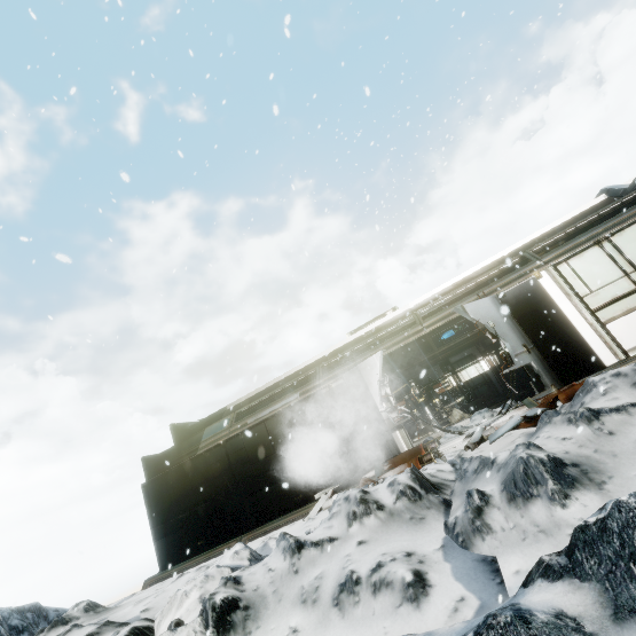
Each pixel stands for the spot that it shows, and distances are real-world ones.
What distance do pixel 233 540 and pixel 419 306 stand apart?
367 inches

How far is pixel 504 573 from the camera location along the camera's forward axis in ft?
13.8

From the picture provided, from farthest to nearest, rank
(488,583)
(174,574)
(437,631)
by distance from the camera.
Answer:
(174,574)
(488,583)
(437,631)

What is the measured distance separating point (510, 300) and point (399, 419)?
4306 mm

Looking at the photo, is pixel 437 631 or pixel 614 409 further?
pixel 614 409

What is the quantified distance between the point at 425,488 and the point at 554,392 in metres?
4.18

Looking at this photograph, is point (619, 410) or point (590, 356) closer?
point (619, 410)

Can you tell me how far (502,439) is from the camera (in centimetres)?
794

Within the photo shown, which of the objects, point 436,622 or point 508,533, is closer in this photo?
point 436,622

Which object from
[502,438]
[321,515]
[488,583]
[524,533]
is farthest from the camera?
[321,515]

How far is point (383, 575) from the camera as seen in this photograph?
4.62 metres

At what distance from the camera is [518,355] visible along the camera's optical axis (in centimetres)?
905

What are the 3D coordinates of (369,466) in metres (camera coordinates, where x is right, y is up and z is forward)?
(1.41, -4.12, 10.32)

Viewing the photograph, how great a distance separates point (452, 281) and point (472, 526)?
9808 millimetres

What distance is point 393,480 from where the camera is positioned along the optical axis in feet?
21.1

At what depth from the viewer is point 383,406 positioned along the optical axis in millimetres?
10415

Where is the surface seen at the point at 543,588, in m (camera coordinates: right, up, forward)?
(2.00, -2.40, 3.39)

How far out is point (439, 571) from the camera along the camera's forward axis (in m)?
4.50

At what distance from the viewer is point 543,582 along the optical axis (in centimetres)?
345

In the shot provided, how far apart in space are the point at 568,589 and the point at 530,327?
7442mm

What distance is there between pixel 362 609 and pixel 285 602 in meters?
1.36

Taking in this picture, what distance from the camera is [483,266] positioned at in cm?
1310

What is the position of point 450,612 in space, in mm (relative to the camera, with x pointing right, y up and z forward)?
(1341, -2986, 3852)
